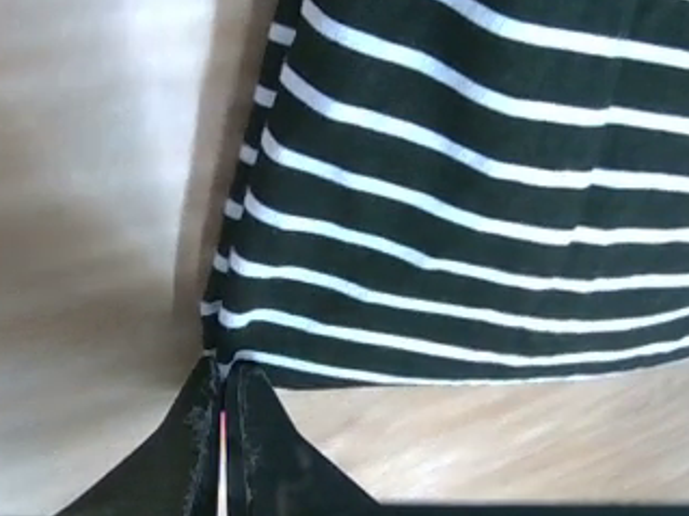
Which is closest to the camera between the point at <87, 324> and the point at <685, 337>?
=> The point at <87, 324>, I think.
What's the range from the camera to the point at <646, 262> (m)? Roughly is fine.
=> Roughly 0.17 metres from the viewpoint.
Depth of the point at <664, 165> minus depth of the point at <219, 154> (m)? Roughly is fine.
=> The gap is 0.03 metres.
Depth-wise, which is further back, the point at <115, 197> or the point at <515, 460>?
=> The point at <515, 460> is the more distant one.
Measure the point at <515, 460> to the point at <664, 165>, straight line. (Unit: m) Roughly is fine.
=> About 0.09 metres, straight-line.
